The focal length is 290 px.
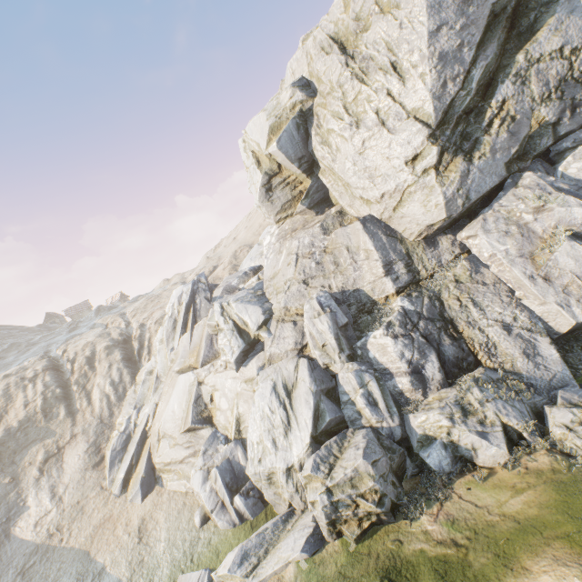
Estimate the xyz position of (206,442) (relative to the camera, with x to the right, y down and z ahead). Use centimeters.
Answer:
(-503, 906, 1741)

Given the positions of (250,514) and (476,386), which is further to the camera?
(250,514)

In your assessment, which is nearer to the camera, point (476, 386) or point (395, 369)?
point (476, 386)

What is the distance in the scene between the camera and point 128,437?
2242cm

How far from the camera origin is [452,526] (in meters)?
8.82

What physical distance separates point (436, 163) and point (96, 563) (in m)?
27.0

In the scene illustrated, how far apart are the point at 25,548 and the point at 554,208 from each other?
34129 millimetres

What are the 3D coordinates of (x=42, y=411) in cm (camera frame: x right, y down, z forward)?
(-2412, 1168, 2822)

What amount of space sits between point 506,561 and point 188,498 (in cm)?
1574

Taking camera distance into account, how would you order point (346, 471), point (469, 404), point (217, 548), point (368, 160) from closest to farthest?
point (346, 471)
point (469, 404)
point (217, 548)
point (368, 160)

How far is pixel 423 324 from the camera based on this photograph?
14.0m

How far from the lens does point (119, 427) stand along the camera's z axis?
942 inches

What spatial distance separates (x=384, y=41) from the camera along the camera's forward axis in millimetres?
14445

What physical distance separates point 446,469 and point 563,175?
1400cm

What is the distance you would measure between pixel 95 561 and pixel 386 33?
31240mm

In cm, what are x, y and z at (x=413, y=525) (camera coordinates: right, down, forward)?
(405, 776, 964)

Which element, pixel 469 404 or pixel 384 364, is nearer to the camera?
pixel 469 404

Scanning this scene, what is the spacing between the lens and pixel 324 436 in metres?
13.2

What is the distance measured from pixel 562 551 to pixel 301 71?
25.1 m

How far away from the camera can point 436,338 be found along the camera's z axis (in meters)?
13.6

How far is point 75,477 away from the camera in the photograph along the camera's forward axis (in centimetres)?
2150

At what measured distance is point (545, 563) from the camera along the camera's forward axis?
6.64 m

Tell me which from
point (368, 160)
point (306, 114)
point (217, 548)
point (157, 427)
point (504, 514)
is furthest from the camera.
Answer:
point (157, 427)
